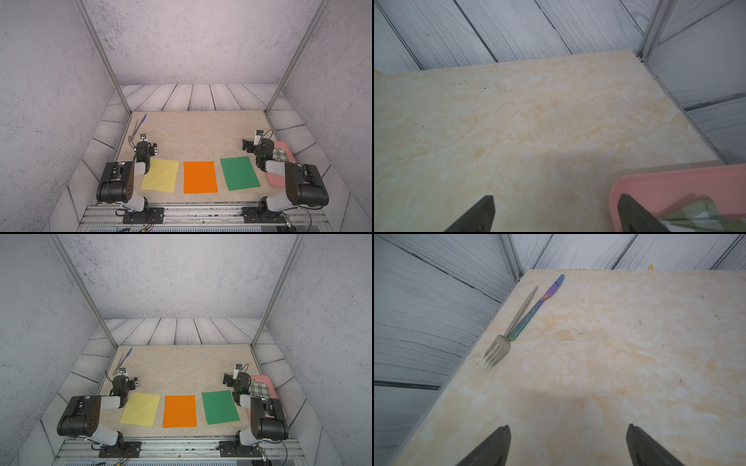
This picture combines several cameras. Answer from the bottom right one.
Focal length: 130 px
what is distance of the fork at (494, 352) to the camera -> 7.7 in
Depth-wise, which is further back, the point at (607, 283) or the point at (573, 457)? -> The point at (607, 283)
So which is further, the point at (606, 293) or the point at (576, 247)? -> The point at (576, 247)
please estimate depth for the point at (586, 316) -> 9.2 in
